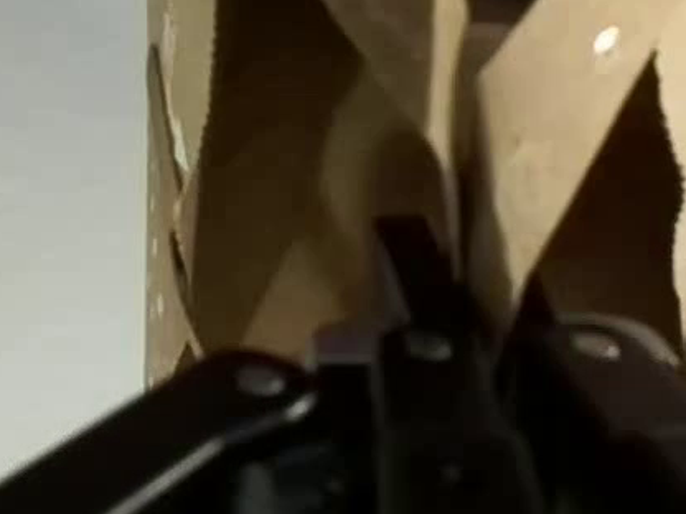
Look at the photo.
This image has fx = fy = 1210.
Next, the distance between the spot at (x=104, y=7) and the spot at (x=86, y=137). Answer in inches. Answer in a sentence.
distance from the spot at (x=104, y=7) to the spot at (x=86, y=137) is roughly 4.4 inches
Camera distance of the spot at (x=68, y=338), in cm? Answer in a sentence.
Looking through the camera, the spot at (x=68, y=338) is about 59.3 centimetres away.
